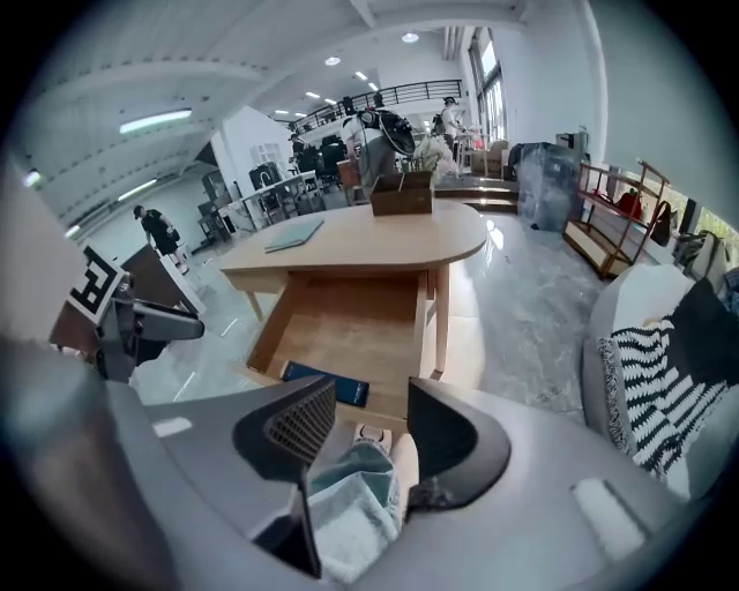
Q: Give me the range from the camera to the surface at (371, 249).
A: Approximately 35.3 cm
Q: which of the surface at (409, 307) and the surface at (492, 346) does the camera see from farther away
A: The surface at (492, 346)
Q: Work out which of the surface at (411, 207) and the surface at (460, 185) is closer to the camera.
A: The surface at (411, 207)
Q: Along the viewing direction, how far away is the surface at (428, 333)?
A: Approximately 68.9 cm
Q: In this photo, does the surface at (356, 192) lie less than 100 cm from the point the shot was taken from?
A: No
